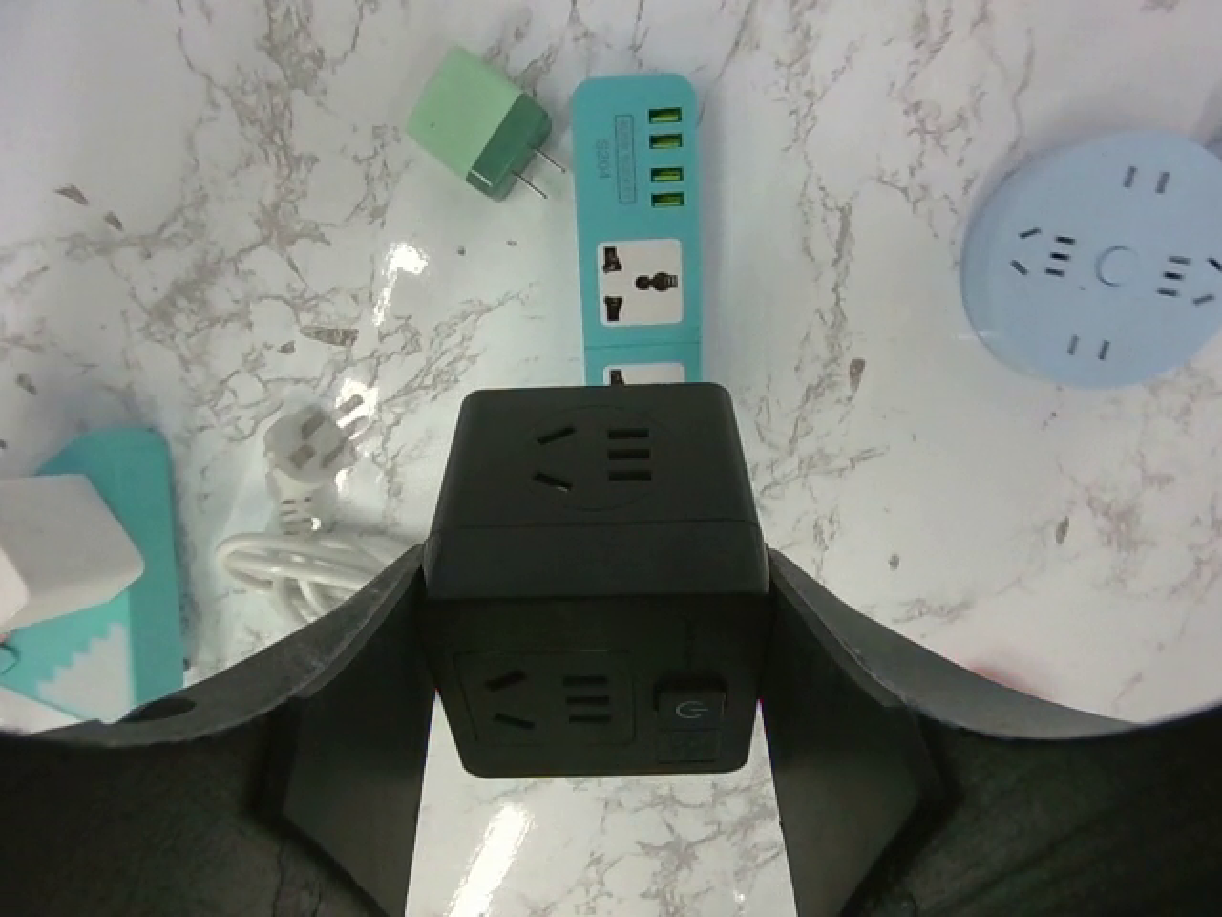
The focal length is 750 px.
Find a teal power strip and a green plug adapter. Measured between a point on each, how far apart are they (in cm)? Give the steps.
Teal power strip: pixel (640, 211), depth ≈ 29.5 cm
Green plug adapter: pixel (482, 130), depth ≈ 29.2 cm
Offset in the image plane ≈ 6.9 cm
Depth offset = 29.5 - 29.2 = 0.3 cm
Distance = sqrt(offset in the image plane^2 + depth offset^2) = sqrt(6.9^2 + 0.3^2) = 6.9 cm
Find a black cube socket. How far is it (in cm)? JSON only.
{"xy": [596, 574], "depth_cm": 12.0}
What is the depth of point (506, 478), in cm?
13.7
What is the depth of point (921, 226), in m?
0.324
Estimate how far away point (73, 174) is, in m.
0.325
